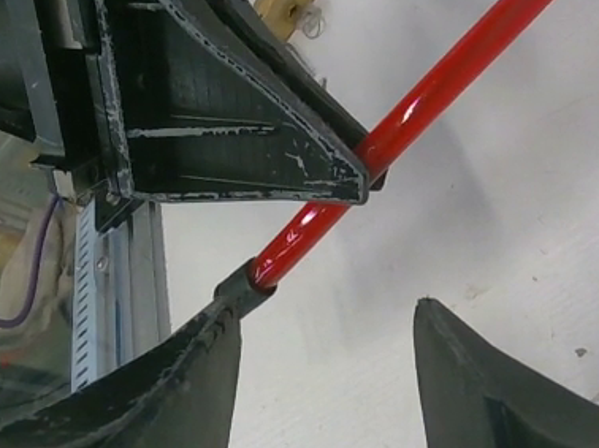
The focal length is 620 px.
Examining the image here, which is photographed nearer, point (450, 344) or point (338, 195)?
point (450, 344)

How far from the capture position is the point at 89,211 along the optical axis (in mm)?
565

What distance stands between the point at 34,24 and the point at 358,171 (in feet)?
0.346

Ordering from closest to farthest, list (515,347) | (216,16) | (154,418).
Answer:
1. (154,418)
2. (216,16)
3. (515,347)

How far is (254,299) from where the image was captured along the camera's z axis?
0.794 feet

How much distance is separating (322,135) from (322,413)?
159mm

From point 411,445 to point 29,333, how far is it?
80.8 centimetres

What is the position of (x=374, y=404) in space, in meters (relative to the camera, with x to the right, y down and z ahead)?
(0.035, 0.083, 0.279)

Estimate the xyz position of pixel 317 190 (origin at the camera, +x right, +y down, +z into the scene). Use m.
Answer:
(0.006, -0.011, 0.204)

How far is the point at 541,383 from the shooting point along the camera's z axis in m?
0.090

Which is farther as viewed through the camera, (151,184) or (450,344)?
(151,184)

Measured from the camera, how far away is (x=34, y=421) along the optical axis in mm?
77

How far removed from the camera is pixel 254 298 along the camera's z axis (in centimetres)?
24.1

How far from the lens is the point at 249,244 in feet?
1.256

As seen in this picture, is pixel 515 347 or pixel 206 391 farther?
pixel 515 347

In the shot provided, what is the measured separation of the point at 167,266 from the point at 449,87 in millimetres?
295

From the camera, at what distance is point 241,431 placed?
0.332 metres

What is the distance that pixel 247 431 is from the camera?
328mm

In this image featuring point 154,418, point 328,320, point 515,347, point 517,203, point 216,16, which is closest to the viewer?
point 154,418

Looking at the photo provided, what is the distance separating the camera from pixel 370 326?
297mm

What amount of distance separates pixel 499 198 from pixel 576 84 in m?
0.059

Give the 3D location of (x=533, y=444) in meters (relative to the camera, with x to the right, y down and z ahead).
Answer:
(0.025, 0.023, 0.063)

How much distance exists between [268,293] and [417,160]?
0.385 ft
